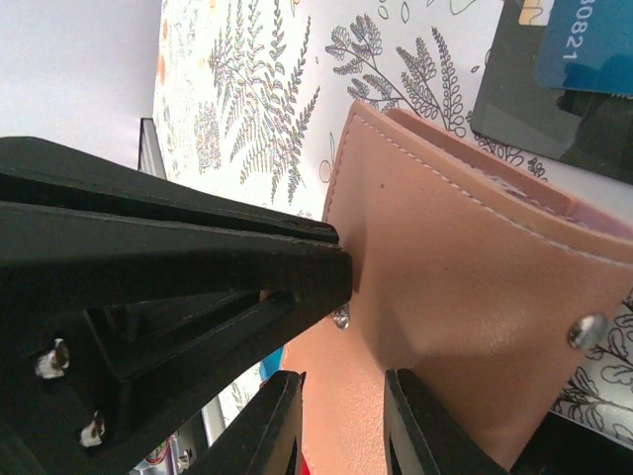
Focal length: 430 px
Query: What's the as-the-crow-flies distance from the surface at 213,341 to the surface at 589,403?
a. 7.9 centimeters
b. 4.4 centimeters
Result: a
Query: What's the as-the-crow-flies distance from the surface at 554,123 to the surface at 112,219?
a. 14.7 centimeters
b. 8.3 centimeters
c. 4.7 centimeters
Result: b
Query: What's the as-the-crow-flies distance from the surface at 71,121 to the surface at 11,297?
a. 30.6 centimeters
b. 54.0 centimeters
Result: b
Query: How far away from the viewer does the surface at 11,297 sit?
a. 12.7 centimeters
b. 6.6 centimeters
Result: b
